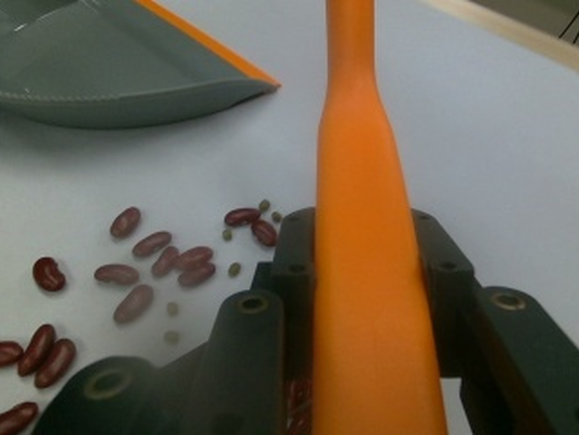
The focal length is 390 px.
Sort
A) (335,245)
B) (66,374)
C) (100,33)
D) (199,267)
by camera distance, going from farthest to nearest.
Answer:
(100,33) > (199,267) > (66,374) > (335,245)

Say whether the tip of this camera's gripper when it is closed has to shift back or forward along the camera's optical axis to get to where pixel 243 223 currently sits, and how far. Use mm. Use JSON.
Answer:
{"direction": "forward", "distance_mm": 67}

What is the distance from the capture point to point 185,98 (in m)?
0.205

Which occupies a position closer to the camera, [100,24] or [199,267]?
[199,267]

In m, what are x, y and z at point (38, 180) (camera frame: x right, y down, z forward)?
(-0.115, -0.017, 0.190)

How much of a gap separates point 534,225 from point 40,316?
0.216 meters

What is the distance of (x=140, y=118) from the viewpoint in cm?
20.7

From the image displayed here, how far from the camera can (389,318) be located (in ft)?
0.231

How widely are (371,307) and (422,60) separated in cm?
25.8

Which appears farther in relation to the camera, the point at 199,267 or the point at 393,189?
the point at 199,267

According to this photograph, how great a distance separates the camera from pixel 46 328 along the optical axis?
0.142 meters

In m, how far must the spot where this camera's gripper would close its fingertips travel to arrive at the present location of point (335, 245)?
0.031

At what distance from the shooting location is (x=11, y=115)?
0.715 feet

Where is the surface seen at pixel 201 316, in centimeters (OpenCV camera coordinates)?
(-3.2, 3.7, 15.0)

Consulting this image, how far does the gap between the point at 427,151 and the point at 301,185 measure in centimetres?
7.8

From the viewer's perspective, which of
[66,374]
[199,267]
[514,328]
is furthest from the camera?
[199,267]

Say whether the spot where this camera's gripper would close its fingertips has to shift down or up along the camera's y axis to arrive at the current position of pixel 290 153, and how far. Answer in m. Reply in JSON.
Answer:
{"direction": "up", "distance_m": 0.040}

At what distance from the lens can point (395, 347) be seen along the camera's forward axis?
66 mm

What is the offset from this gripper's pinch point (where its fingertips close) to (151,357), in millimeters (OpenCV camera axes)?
(-65, 42, 28)

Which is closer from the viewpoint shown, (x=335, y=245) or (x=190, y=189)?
(x=335, y=245)

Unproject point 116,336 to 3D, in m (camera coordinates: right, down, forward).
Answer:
(-0.061, 0.042, 0.144)

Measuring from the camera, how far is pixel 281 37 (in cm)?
28.9

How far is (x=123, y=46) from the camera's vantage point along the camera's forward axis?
262mm

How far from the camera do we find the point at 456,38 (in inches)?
11.92

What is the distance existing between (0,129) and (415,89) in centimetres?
23.8

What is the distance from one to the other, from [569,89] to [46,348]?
0.337 m

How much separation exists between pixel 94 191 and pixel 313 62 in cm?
16.3
